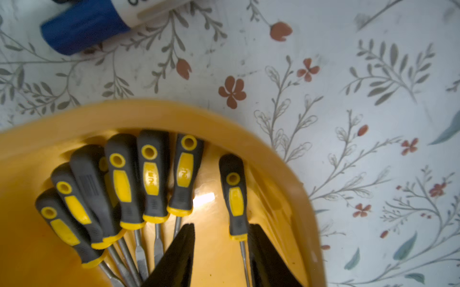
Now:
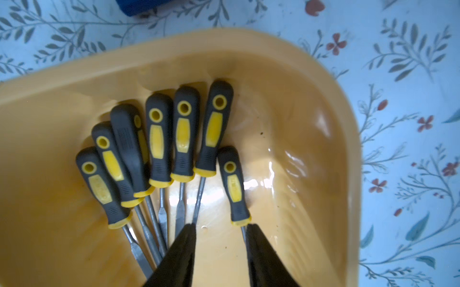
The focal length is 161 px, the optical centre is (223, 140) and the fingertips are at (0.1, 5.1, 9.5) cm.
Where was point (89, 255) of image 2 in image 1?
out of view
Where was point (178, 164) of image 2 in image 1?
[150, 205]
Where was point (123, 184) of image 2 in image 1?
[92, 227]
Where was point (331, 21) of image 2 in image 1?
[301, 45]
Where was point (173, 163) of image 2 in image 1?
[144, 204]
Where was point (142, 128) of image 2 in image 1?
[106, 170]
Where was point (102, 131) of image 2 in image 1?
[62, 176]
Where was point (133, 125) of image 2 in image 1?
[97, 170]
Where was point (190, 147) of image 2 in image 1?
[160, 189]
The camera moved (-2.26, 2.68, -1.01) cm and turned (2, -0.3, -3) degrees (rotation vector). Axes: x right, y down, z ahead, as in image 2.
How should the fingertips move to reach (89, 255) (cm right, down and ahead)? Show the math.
Same point in image 1: out of view, so can't triangulate
Depth by eye ≈ 11.8 cm
Right of the camera ≈ -9.8 cm
Down from the camera ≈ 7.9 cm
From the fingertips = (right, down, depth) - fingertips = (-9.8, 7.9, 11.8) - (0.1, 5.1, 9.5) = (-9.9, 2.8, 2.3) cm
If I closed now, would that point be between the fingertips? no
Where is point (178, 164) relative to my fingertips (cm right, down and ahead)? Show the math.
Same point in image 1: (150, 205)
Lens distortion: small
Without the rotation = (150, 205) rotated by (-2, 0.3, 3) degrees = (146, 207)
Disparity in y = 207 - 164 = 43 px
Pixels from centre = 207 - 140 = 67 px
Depth = (focal length · move down - pixels from centre · move ahead) / disparity = (161 · 2.68 - 67 · (-1.01)) / 43 = (431.48 - (-67.67)) / 43 = 499.15 / 43 = 11.6 cm
Right of the camera = (x - centre x) · depth / focal length = (178 - 223) · 11.6 / 161 = -3.2 cm
Down from the camera = (y - centre y) · depth / focal length = (164 - 140) · 11.6 / 161 = 1.7 cm
From the fingertips = (right, down, depth) - fingertips = (-3.2, 1.7, 11.6) - (0.1, 5.1, 9.5) = (-3.3, -3.4, 2.1) cm
If I closed now, would that point be between the fingertips? no
